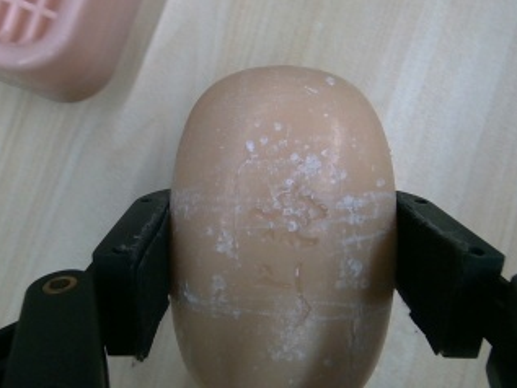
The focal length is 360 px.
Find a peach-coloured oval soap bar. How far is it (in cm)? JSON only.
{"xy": [282, 189], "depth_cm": 7.4}
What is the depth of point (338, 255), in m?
0.07
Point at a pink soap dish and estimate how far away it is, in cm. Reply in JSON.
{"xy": [44, 41], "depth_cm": 11.3}
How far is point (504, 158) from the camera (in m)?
0.15
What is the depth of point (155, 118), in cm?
14.5
